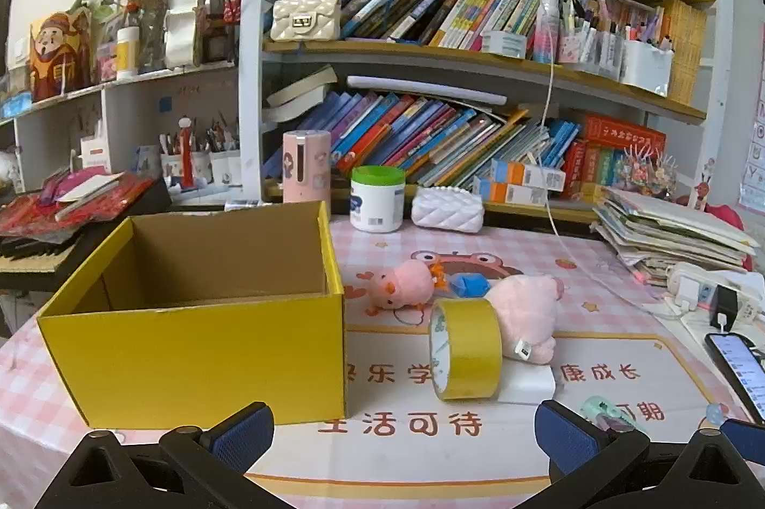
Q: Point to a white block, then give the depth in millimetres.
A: <528, 383>, 341 mm
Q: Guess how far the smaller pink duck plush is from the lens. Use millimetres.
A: 452 mm
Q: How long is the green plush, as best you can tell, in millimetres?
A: The camera can't see the green plush from here.
